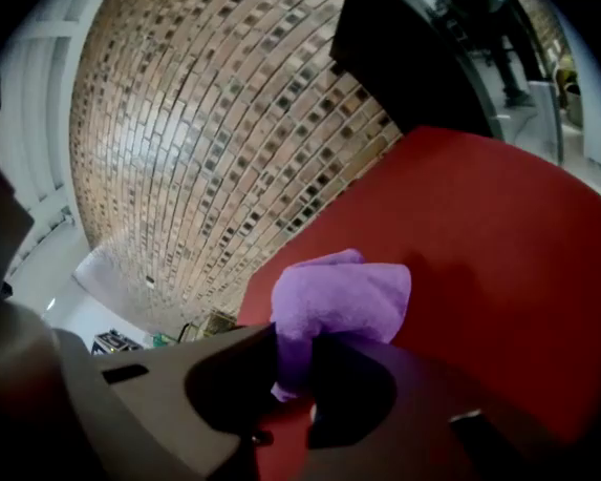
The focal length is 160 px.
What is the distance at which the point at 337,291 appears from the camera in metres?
0.09

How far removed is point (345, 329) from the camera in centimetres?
9.0

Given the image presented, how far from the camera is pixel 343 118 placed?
486 mm

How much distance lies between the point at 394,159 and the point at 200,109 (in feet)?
2.30

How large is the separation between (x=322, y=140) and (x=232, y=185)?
42.9 cm

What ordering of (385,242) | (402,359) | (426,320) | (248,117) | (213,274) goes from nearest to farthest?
(402,359) → (426,320) → (385,242) → (248,117) → (213,274)

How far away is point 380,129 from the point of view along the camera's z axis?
1.637 ft

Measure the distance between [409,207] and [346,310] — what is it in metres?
0.21

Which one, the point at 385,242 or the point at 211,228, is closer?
the point at 385,242

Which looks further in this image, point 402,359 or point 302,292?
point 302,292

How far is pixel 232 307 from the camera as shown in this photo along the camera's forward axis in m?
1.39

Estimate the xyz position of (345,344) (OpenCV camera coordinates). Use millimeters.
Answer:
(22, 51, 68)

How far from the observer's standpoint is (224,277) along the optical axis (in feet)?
3.60

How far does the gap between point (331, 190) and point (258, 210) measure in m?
0.35

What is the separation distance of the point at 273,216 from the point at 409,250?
64.9 centimetres

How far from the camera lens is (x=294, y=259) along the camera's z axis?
0.43 metres

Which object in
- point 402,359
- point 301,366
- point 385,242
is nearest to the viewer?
point 402,359

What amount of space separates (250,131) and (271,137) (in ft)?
0.28

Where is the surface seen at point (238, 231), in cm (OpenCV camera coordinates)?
(-33.5, -4.9, 82.0)

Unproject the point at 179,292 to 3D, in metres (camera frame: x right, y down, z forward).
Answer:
(-1.227, 0.530, 1.324)

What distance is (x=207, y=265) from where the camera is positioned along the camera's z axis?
1.02 metres

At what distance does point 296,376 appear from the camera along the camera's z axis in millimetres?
85
